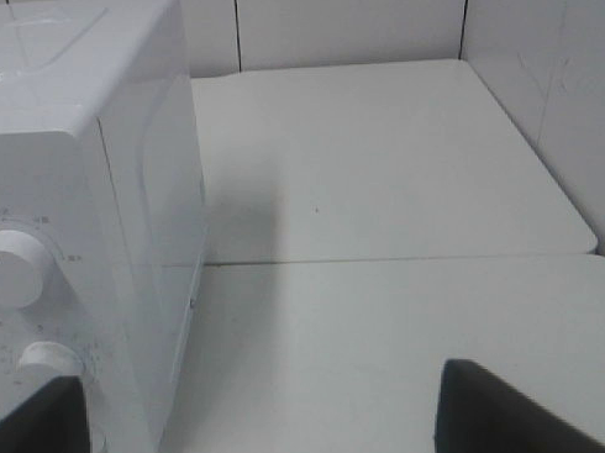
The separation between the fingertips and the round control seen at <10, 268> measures 8 in.
